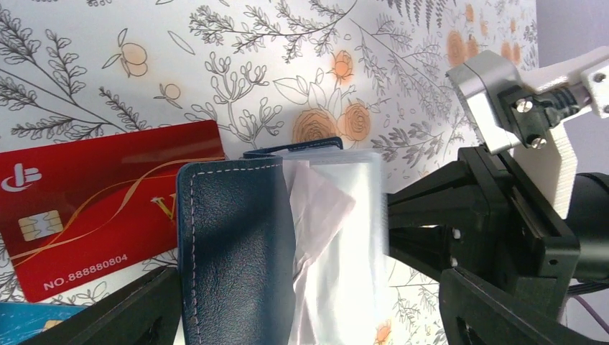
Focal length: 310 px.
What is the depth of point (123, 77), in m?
0.127
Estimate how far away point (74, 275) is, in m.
0.117
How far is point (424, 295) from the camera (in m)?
0.282
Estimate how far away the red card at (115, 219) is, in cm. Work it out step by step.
True size ≈ 5.4 cm
Edge pixels: (103, 137), (123, 267)
Size in pixels = √((123 − 103)² + (267 − 137)²) = 132 px
Depth = focal length × true size / size in pixels = 310 × 5.4 / 132 = 12.7 cm
